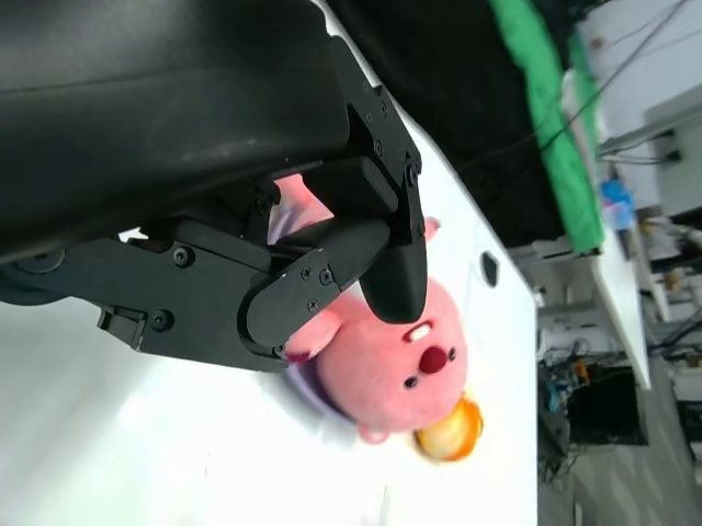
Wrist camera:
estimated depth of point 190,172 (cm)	6.3
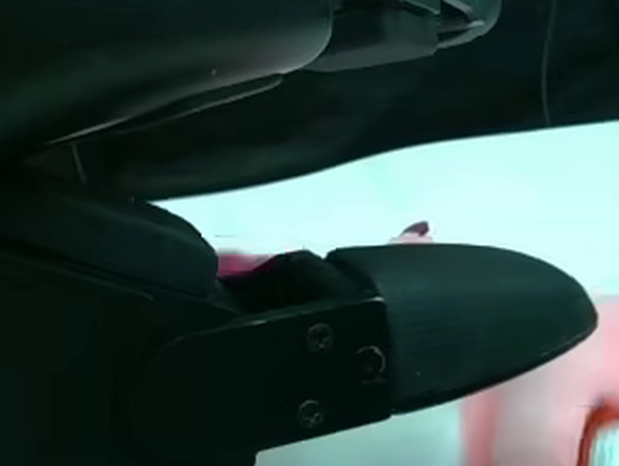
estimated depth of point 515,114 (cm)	83.9
